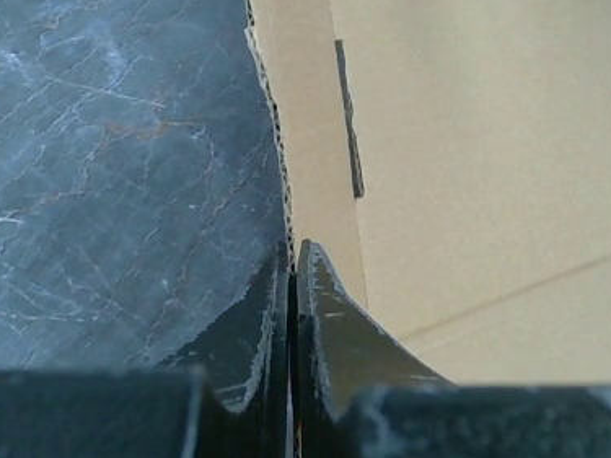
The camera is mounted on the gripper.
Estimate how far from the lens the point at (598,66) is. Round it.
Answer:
31 centimetres
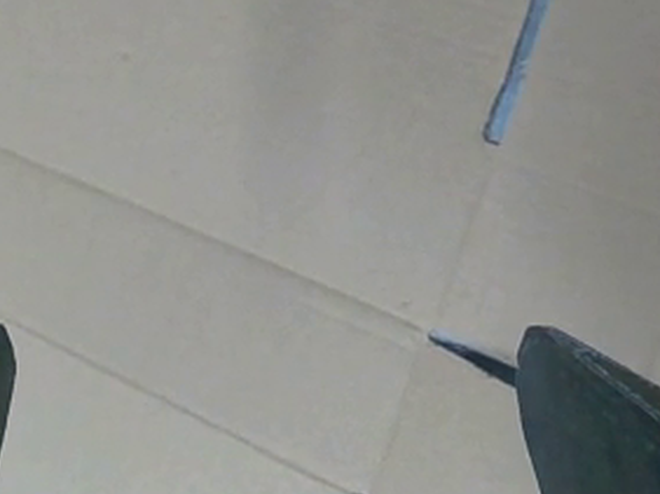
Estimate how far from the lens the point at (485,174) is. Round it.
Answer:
27 centimetres
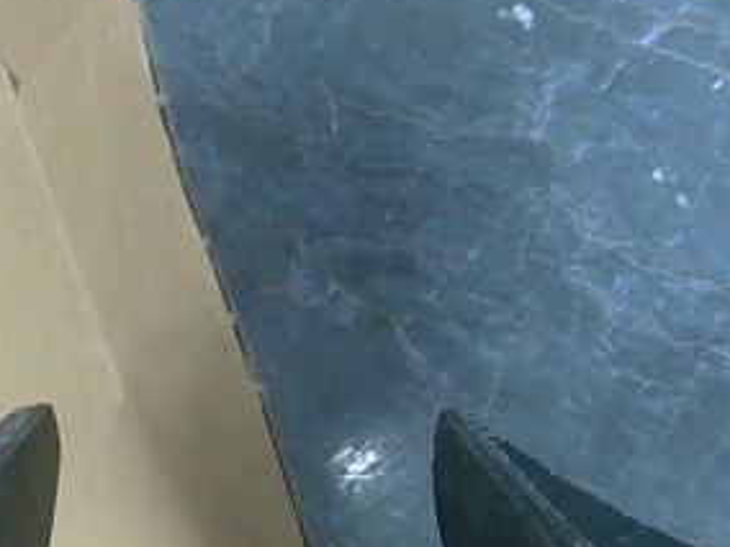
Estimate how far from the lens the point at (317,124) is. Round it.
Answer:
31 centimetres
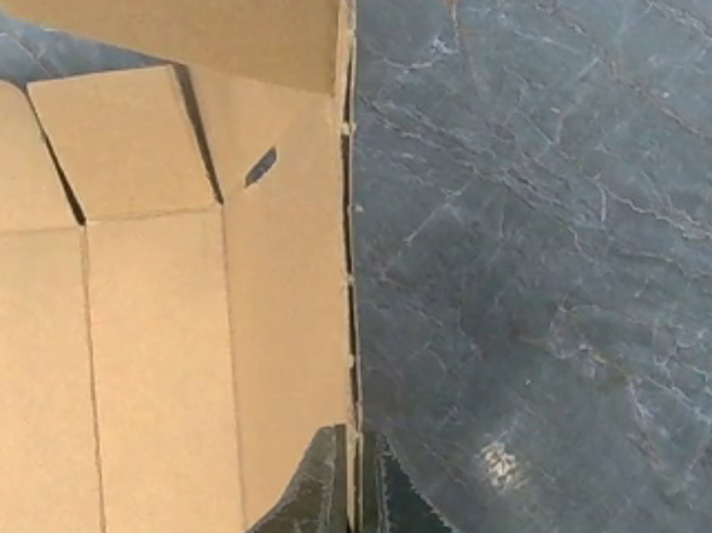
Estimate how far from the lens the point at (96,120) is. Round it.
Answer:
32 centimetres
